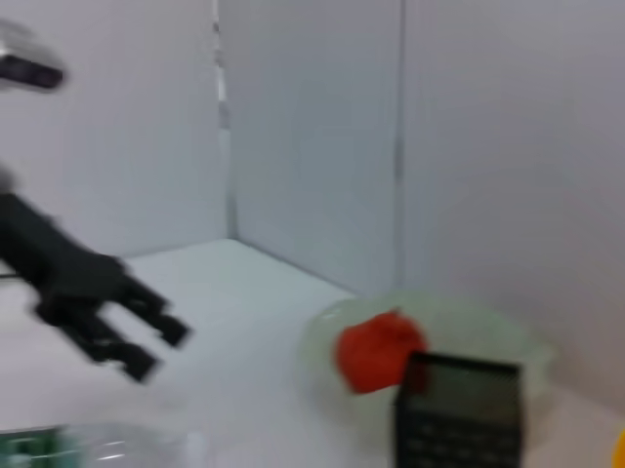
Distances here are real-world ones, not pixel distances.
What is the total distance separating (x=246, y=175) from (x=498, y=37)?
50.4 cm

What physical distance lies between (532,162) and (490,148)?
4.4 centimetres

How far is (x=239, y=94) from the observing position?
2.940 ft

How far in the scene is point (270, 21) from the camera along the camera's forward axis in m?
0.788

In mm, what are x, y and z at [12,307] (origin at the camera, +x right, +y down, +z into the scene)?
(-385, 91, 749)

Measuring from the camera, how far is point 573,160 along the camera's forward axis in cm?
48.8

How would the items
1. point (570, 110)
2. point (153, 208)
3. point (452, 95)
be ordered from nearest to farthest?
point (570, 110), point (452, 95), point (153, 208)

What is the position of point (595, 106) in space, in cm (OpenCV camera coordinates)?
(21.4, -10.0, 46.3)

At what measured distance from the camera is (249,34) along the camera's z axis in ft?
2.750

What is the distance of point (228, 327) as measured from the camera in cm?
68.4

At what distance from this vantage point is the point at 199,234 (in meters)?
0.981

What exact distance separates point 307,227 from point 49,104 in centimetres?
38.4

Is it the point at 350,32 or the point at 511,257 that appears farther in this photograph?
the point at 350,32

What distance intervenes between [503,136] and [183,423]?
0.376 m

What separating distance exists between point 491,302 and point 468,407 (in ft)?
0.873

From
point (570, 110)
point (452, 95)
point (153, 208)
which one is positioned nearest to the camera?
point (570, 110)

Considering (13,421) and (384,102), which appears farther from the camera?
(384,102)

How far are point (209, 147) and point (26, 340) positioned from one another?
418 millimetres

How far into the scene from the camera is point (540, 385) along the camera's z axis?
465 mm

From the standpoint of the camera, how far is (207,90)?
3.047 feet

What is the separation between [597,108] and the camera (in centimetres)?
46.2

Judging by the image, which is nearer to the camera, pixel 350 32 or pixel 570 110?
pixel 570 110

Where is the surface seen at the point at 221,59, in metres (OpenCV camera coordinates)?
(-0.152, -0.272, 0.919)
